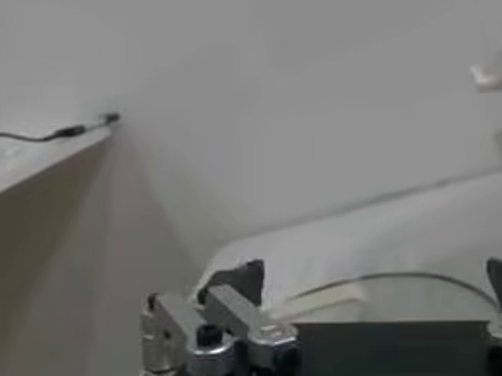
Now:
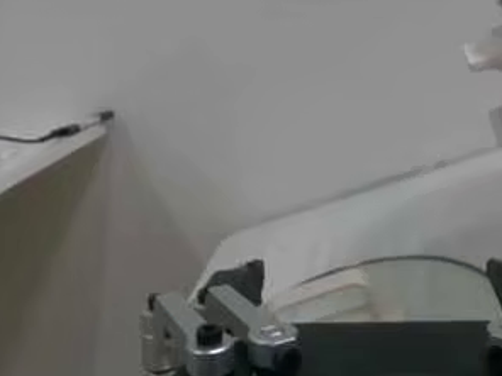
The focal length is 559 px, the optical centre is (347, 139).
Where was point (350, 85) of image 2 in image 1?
[356, 99]
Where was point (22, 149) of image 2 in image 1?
[27, 148]
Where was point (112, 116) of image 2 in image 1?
[118, 118]
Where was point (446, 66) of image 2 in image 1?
[453, 85]
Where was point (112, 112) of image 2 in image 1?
[118, 115]
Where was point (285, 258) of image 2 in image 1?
[285, 268]
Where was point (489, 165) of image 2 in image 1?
[491, 185]
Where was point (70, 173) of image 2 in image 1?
[73, 174]
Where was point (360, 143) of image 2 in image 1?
[363, 157]
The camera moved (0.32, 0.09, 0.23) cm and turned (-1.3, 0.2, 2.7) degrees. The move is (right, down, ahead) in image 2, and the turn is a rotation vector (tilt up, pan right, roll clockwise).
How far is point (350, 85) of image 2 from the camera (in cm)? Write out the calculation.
Same point in image 1: (356, 99)
Lens distortion: small
Without the rotation = (356, 99) rotated by (1.3, -0.2, -2.7) degrees = (352, 86)
Shift in x = 352 - 350 = 2 px, too small to triangulate
Estimated depth ≈ 74.4 cm
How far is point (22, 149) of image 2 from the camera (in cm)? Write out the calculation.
Same point in image 1: (27, 148)
Lens distortion: small
Without the rotation = (27, 148) rotated by (1.3, -0.2, -2.7) degrees = (25, 150)
Shift in x = 25 - 22 = 3 px, too small to triangulate
Estimated depth ≈ 69.2 cm
